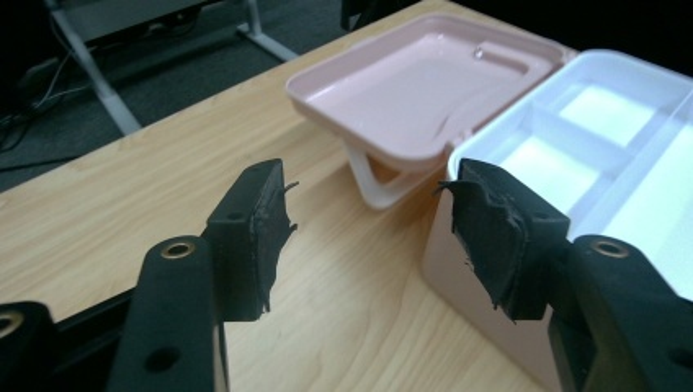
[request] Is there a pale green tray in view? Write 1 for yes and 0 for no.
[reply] 0
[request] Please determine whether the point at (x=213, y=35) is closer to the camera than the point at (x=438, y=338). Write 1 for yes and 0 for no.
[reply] 0
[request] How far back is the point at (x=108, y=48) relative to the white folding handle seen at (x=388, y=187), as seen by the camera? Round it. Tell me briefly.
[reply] The gap is 147 cm.
